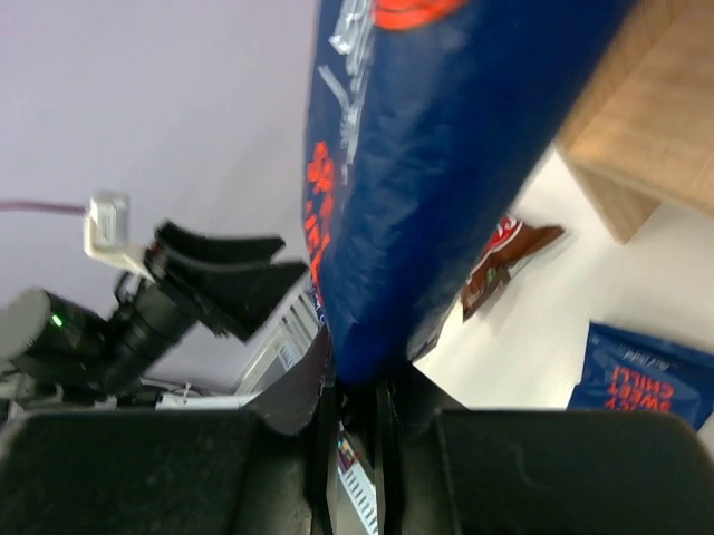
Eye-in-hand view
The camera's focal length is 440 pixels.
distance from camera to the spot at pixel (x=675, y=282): 47.8 centimetres
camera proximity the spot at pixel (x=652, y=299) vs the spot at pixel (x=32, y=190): the spot at pixel (x=652, y=299)
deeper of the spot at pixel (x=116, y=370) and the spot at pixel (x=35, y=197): the spot at pixel (x=35, y=197)
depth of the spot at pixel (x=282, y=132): 70.8 centimetres
